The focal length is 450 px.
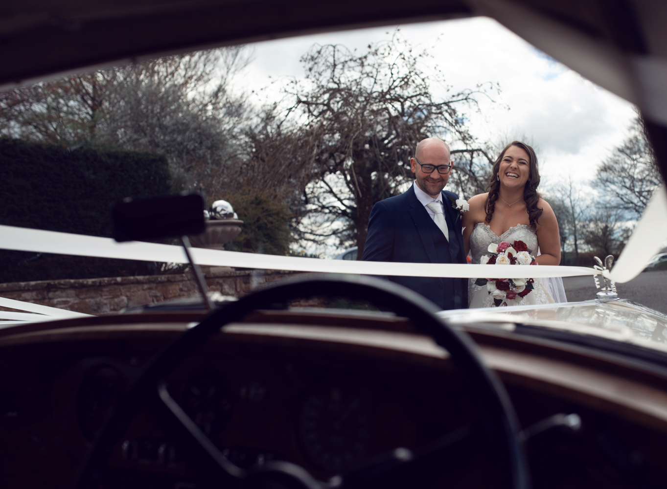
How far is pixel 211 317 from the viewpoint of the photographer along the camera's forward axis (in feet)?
3.05

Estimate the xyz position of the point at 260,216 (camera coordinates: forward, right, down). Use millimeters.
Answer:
(9078, -1470, -567)

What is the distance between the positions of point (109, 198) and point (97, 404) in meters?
7.26

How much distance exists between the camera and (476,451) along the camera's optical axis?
734mm

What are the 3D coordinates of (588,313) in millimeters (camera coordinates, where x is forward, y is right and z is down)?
(2143, 1213, 327)

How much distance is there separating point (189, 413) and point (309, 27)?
1.02m

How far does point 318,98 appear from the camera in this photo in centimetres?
945

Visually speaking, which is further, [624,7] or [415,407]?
[415,407]

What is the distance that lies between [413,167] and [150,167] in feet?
20.5

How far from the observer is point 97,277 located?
741 centimetres

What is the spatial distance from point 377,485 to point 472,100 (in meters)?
9.96

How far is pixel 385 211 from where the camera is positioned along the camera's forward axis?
3.33m

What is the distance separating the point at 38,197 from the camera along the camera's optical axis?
23.0 feet

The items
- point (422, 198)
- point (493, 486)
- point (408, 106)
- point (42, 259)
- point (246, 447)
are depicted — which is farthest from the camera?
point (408, 106)

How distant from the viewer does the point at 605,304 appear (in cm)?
247

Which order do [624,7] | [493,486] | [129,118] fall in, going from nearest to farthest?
[624,7]
[493,486]
[129,118]

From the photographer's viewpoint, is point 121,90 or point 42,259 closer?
point 42,259

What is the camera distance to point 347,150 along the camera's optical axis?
9484mm

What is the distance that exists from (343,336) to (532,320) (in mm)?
575

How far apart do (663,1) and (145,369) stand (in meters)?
1.08

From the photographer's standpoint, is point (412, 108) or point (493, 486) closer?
point (493, 486)

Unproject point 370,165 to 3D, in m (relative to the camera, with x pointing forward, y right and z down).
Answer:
(9.88, 0.81, -1.73)

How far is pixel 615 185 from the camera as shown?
14070 mm
